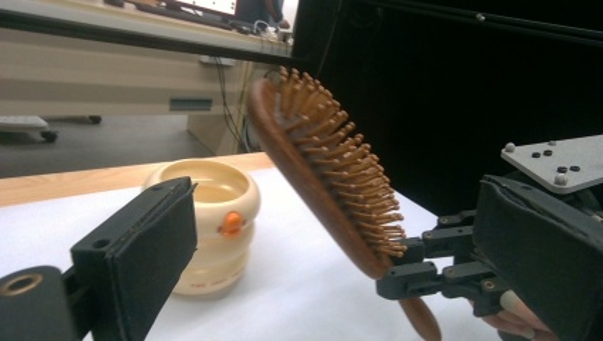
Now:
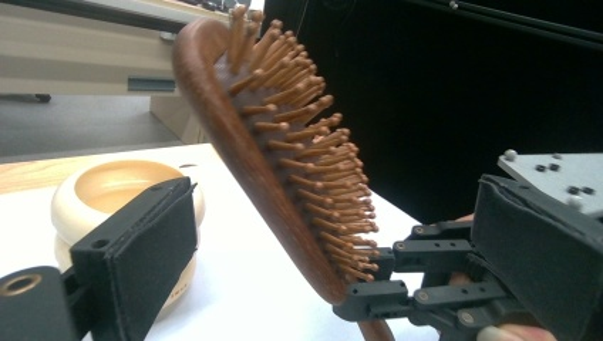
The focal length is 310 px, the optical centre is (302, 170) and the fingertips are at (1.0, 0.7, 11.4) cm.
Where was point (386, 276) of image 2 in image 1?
[418, 260]
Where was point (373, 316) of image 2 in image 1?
[410, 291]
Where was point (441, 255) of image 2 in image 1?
[464, 238]
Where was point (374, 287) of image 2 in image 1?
[409, 269]
